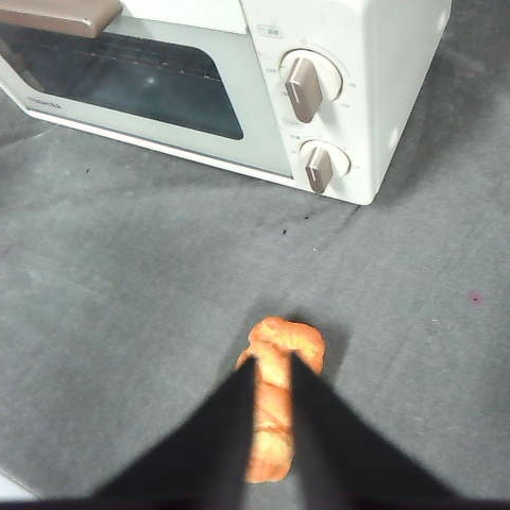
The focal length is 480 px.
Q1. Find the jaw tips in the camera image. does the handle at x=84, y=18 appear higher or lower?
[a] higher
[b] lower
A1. a

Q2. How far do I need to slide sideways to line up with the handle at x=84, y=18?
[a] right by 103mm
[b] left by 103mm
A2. b

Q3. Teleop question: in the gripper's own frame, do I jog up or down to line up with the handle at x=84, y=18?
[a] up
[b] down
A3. a

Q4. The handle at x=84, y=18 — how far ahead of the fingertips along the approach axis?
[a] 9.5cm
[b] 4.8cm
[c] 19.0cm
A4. c

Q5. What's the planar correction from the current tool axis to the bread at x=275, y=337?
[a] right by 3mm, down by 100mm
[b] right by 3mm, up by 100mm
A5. a

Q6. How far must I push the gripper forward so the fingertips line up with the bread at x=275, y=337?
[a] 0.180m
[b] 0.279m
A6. a

